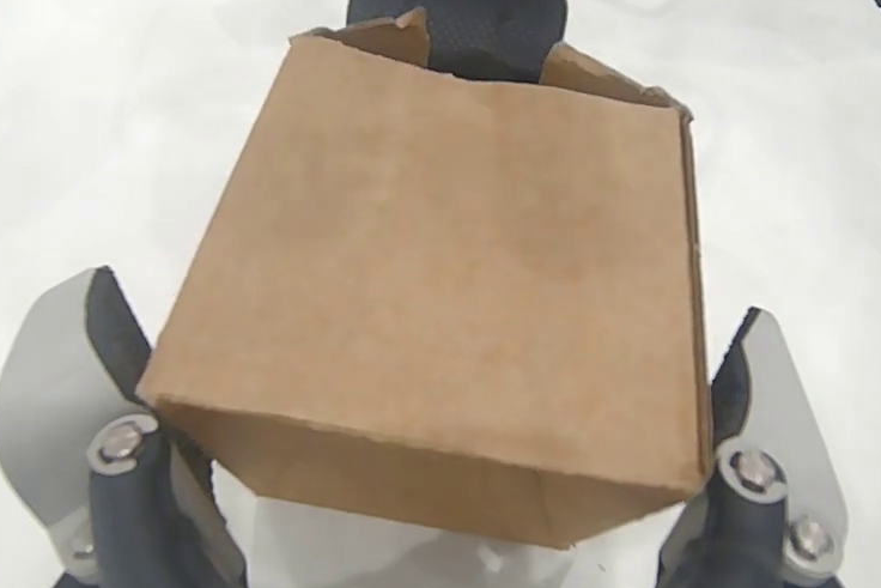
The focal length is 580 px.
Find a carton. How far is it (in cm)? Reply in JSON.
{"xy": [484, 198], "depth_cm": 9.9}
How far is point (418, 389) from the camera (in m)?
0.080
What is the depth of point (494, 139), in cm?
10.6
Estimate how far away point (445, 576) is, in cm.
14.1
